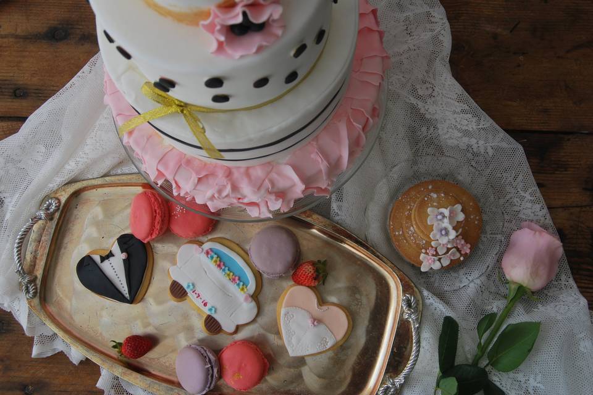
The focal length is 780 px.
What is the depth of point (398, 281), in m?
0.694
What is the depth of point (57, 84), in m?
0.774
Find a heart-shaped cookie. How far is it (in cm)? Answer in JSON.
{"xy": [118, 270], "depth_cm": 70.2}
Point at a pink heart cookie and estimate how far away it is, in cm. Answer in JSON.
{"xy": [311, 322], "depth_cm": 68.4}
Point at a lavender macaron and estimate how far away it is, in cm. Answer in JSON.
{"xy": [274, 251], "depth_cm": 68.7}
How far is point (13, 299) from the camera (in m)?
0.741
